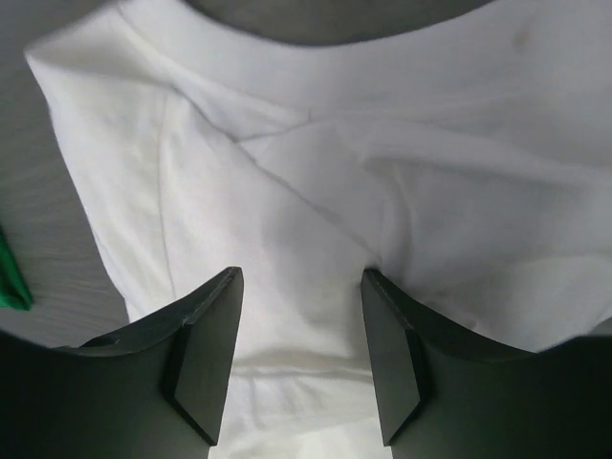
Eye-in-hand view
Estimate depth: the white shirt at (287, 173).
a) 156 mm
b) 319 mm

a)

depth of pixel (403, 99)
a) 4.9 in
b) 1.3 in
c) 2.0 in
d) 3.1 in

a)

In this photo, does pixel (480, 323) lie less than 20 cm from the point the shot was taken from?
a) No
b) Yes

b)

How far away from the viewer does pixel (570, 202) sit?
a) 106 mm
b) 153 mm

a)

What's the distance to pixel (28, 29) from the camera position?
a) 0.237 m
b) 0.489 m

a)

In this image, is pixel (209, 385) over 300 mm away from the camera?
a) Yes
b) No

b)

